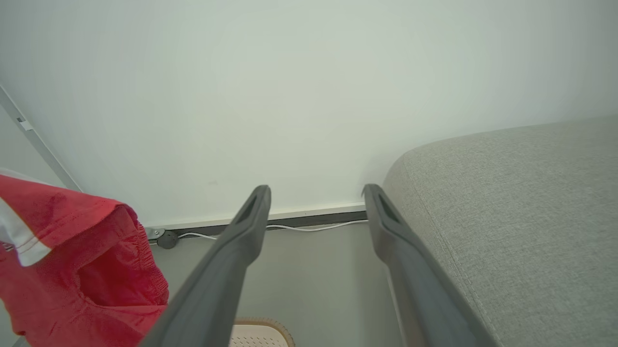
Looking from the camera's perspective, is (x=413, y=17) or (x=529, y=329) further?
(x=413, y=17)

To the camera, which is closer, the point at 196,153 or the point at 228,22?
the point at 228,22

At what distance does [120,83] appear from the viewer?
1.681ft

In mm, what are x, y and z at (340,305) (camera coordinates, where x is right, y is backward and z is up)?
(66, -503, -285)

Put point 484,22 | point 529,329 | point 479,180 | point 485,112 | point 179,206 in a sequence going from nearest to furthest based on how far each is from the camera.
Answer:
point 529,329, point 479,180, point 484,22, point 485,112, point 179,206

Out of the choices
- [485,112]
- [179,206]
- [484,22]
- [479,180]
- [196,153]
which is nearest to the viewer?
[479,180]

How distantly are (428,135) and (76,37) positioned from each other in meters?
0.79

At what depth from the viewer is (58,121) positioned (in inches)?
22.01

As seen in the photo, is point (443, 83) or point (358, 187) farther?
point (358, 187)

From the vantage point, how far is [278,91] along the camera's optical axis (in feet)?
1.69

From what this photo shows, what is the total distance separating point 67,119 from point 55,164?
0.15m

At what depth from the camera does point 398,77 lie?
0.49m

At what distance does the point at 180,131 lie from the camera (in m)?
0.57

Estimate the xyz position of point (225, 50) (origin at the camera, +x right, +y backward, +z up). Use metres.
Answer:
(-0.168, -0.473, 0.243)

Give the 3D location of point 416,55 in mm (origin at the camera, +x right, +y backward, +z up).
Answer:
(211, -466, 230)

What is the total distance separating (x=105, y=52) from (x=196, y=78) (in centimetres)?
19.3

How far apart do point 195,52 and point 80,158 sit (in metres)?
0.46

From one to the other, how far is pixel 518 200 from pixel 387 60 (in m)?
0.35

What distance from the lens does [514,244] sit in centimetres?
20.9

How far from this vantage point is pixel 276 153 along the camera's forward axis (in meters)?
0.60

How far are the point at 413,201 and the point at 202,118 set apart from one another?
0.48 metres

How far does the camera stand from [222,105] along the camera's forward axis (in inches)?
21.08

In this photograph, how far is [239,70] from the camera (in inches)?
19.43
